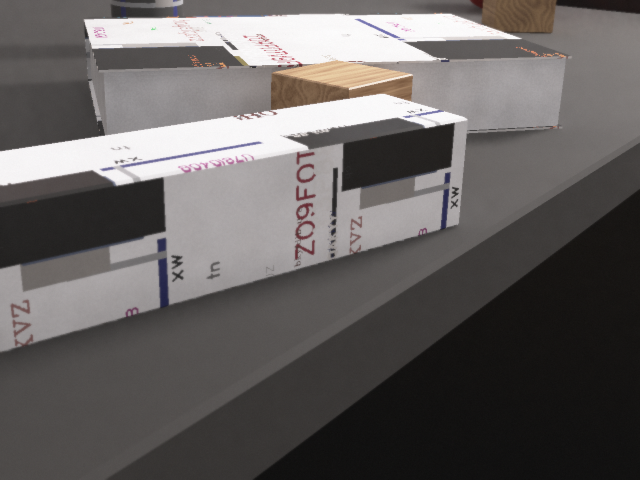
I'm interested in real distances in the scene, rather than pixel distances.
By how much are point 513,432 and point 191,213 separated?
97.4 centimetres

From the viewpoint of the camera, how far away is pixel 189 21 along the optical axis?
0.487 m

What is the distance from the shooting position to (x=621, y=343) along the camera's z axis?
1010mm

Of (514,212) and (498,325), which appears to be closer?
(514,212)

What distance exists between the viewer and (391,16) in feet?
1.722

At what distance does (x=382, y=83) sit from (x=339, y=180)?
0.083 meters

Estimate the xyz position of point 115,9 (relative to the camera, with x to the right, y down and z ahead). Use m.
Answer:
(-0.131, -0.147, 0.572)

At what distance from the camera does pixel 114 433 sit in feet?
0.608

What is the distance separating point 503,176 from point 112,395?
0.206 metres

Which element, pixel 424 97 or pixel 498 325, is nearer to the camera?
pixel 424 97

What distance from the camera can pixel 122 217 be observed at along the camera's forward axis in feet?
0.731

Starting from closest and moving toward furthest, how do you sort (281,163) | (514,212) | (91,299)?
(91,299) < (281,163) < (514,212)

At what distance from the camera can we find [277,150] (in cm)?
24.8

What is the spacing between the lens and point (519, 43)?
446mm

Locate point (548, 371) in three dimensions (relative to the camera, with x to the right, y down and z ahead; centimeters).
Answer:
(27.5, 15.9, 107.7)

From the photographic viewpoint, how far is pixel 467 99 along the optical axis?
411 millimetres

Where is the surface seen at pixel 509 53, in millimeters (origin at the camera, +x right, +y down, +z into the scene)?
(89, -87, 419)

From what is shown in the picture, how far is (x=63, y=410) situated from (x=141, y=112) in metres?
0.201

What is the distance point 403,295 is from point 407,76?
0.383 feet

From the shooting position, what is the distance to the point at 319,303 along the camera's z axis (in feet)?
0.803

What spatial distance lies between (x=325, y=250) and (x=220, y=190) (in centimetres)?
4.4

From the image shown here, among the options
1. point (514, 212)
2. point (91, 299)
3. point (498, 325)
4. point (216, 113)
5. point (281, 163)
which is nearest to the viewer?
point (91, 299)
